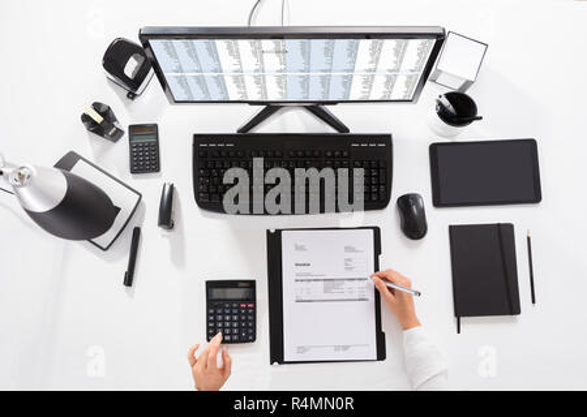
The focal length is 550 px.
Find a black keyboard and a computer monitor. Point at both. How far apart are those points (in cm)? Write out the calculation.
Black keyboard: pixel (292, 159), depth ~ 122.2 cm
Computer monitor: pixel (291, 63), depth ~ 105.0 cm
Difference across the image ~ 17.0 cm
Depth difference = 122.2 - 105.0 = 17.2 cm
Straight-line distance = sqrt(difference across the image**2 + depth difference**2) = sqrt(17.0**2 + 17.2**2) = 24.2 cm
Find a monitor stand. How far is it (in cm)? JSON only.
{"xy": [308, 107], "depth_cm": 121.0}
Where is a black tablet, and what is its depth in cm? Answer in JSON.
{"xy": [484, 173], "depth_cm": 124.2}
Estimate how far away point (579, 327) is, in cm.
122.3
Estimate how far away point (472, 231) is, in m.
1.233
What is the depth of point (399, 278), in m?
1.202
